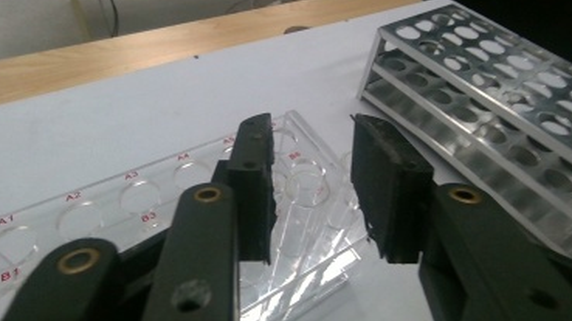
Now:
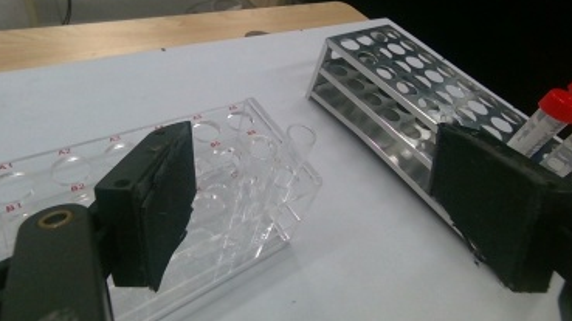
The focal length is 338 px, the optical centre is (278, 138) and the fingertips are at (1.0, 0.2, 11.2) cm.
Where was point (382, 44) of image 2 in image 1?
[446, 28]
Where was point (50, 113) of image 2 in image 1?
[80, 138]
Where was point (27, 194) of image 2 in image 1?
[30, 252]
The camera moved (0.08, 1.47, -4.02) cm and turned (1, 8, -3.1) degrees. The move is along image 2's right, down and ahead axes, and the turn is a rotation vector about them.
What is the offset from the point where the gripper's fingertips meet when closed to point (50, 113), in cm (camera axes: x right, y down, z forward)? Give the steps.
In image 1: (80, 138)
Lens distortion: small
Without the rotation = (80, 138) rotated by (-1, -8, 3.1) degrees = (11, 131)
Parallax in x = 11 - 50 = -39 px
Pixels from centre = 11 - 278 = -267 px
Depth = (focal length * move right - pixels from centre * move ahead) / parallax = (338 * 0.08 - (-267) * (-4.02)) / (-39) = (27.04 - 1073.34) / (-39) = -1046.3 / (-39) = 26.8 cm
Right of the camera ≈ -18.4 cm
Down from the camera ≈ -1.9 cm
From the fingertips = (right, down, depth) - fingertips = (-18.4, -1.9, 26.8) - (1.0, 0.2, 11.2) = (-19.4, -2.1, 15.6) cm
Between the fingers? no
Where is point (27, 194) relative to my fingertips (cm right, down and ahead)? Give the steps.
In image 1: (30, 252)
Lens distortion: small
Without the rotation = (30, 252) rotated by (-1, -8, 3.1) degrees = (-61, 257)
Parallax in x = -61 - 27 = -88 px
Pixels from centre = -61 - 278 = -339 px
Depth = (focal length * move right - pixels from centre * move ahead) / parallax = (338 * 0.08 - (-339) * (-4.02)) / (-88) = (27.04 - 1362.78) / (-88) = -1335.74 / (-88) = 15.2 cm
Right of the camera ≈ -11.5 cm
Down from the camera ≈ 2.6 cm
From the fingertips = (right, down, depth) - fingertips = (-11.5, 2.6, 15.2) - (1.0, 0.2, 11.2) = (-12.5, 2.4, 4.0) cm
Between the fingers? no
